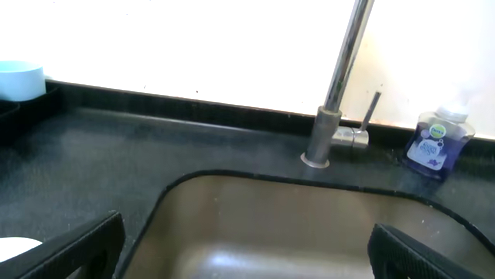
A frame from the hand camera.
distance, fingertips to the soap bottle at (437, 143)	38.8 cm
